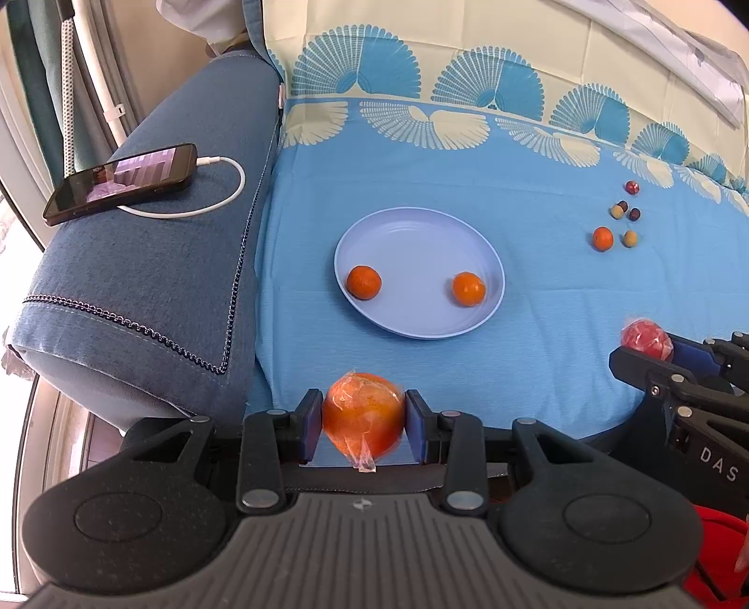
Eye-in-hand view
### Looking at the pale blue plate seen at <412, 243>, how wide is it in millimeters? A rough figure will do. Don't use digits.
two hundred three millimetres

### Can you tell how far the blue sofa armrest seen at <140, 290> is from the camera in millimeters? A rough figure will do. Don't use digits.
two hundred twenty-four millimetres

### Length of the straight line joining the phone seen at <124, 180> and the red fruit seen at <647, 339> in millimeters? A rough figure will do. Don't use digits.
four hundred twenty-three millimetres

